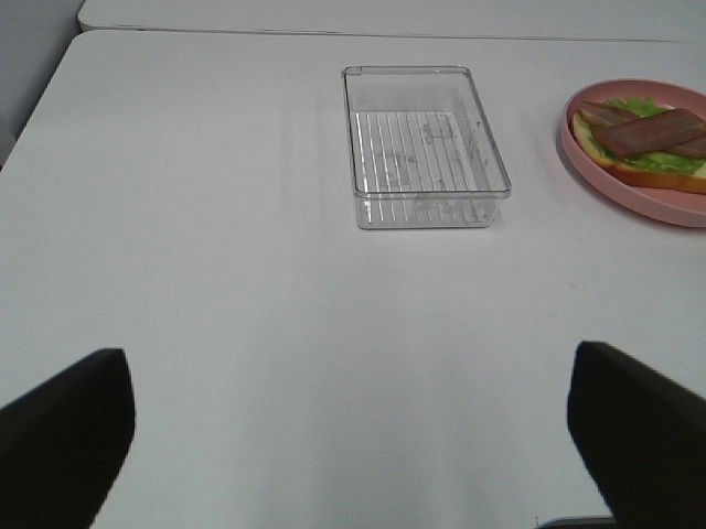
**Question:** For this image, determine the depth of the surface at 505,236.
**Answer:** ~48.3cm

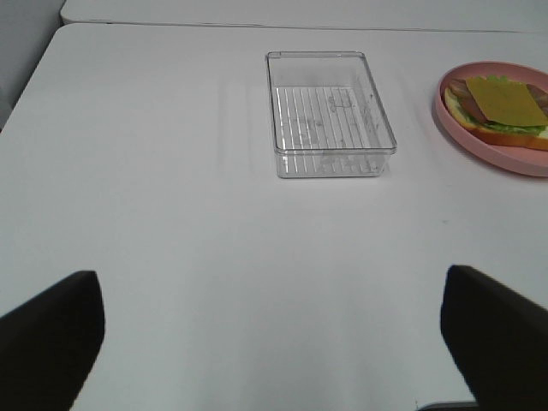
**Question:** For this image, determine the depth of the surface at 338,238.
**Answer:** ~42.9cm

